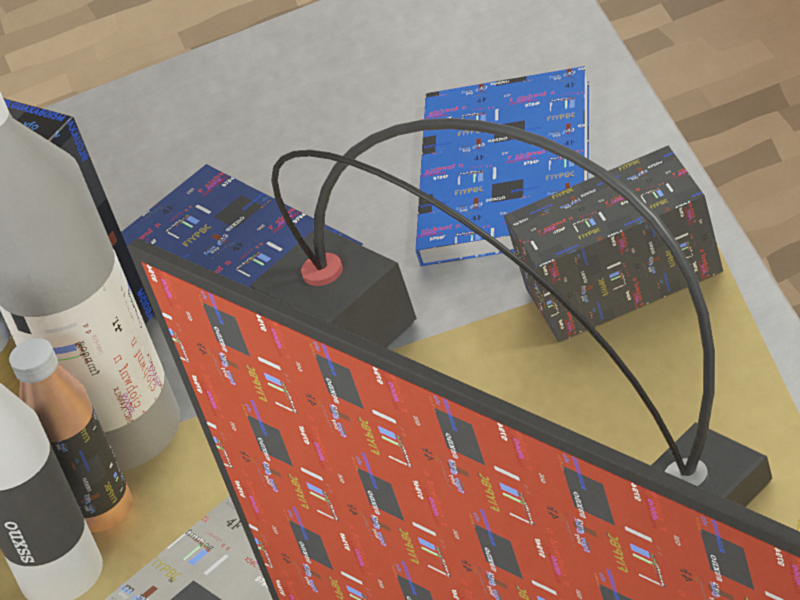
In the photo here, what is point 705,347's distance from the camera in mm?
2015

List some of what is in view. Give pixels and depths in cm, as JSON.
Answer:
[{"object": "bottle", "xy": [73, 434], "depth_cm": 213.0}, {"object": "box", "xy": [613, 242], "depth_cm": 217.5}]

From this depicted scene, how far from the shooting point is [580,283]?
2.19 m

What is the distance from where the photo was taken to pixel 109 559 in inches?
85.22

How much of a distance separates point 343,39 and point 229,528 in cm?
55.5

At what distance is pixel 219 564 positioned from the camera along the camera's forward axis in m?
2.12

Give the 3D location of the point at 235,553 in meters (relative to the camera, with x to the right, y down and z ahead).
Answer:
(-0.112, 0.172, 2.121)

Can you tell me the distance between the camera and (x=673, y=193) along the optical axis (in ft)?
7.17

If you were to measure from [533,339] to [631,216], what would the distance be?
0.384ft

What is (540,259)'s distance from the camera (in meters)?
2.17

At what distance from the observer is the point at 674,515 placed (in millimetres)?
1497

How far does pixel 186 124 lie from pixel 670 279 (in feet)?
1.61

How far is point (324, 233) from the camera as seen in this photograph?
2.27 m

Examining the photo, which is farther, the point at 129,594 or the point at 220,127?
the point at 220,127

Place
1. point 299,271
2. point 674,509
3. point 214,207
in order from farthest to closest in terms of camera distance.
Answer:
1. point 214,207
2. point 299,271
3. point 674,509

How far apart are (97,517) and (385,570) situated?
45.7 cm

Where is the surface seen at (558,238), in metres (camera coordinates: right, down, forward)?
(0.111, -0.043, 2.182)

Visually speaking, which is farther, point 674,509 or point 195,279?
point 195,279
